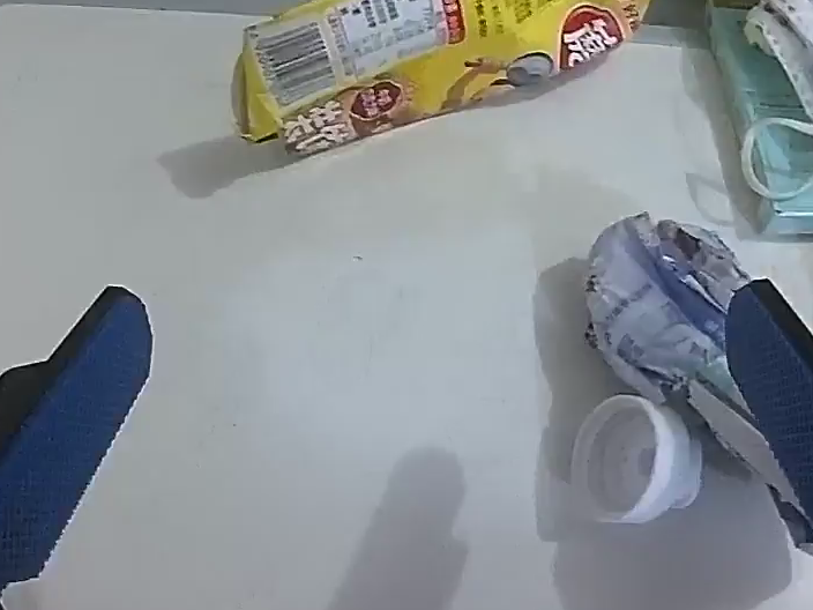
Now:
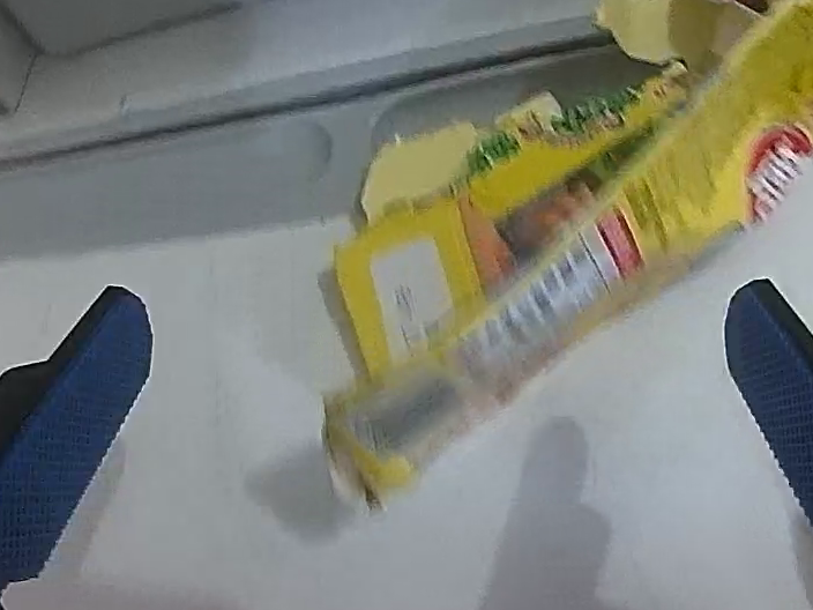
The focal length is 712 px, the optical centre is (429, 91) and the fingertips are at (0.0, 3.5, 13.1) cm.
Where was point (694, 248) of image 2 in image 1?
[510, 53]
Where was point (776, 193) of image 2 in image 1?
[585, 53]
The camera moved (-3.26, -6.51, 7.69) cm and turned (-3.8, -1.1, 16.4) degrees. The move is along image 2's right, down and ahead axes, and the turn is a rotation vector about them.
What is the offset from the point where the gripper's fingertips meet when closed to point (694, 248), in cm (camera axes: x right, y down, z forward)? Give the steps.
Same point in image 1: (510, 53)
Lens distortion: significant, but it mostly cancels in the depth
With the camera's turn undone = (510, 53) rotated by (3.8, 1.1, -16.4) degrees = (503, -18)
Parallax in y = -18 - 248 = -266 px
Pixels from centre = -18 - 91 = -109 px
Depth = (focal length · move down - pixels from centre · move ahead) / parallax = (712 · (-6.51) - (-109) · 7.69) / (-266) = (-4635.12 - (-838.21)) / (-266) = -3796.91 / (-266) = 14.3 cm
Right of the camera ≈ 5.7 cm
Down from the camera ≈ 3.4 cm
From the fingertips = (right, down, depth) - fingertips = (5.7, 3.4, 14.3) - (0.0, 3.5, 13.1) = (5.7, -0.1, 1.2) cm
Would closing now pinch that exact spot? no
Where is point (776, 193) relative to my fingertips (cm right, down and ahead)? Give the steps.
Same point in image 1: (585, 53)
Lens distortion: significant, but it mostly cancels in the depth
With the camera's turn undone = (585, 53) rotated by (3.8, 1.1, -16.4) degrees = (576, -39)
Parallax in y = -39 - 193 = -232 px
Pixels from centre = -39 - 91 = -130 px
Depth = (focal length · move down - pixels from centre · move ahead) / parallax = (712 · (-6.51) - (-130) · 7.69) / (-232) = (-4635.12 - (-999.7)) / (-232) = -3635.42 / (-232) = 15.7 cm
Right of the camera ≈ 8.4 cm
Down from the camera ≈ 2.5 cm
From the fingertips = (right, down, depth) - fingertips = (8.4, 2.5, 15.7) - (0.0, 3.5, 13.1) = (8.4, -1.0, 2.6) cm
Would closing now pinch that exact spot? no
